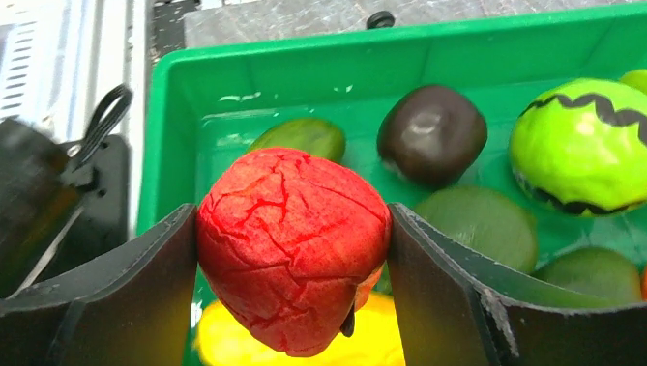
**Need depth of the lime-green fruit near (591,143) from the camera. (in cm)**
Approx. 22.3 cm.

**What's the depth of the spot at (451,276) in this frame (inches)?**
Approx. 3.4 in.

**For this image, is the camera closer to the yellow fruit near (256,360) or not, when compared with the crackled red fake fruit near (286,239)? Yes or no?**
No.

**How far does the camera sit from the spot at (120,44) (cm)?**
Approx. 35.5 cm.

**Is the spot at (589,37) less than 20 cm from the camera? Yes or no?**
No.

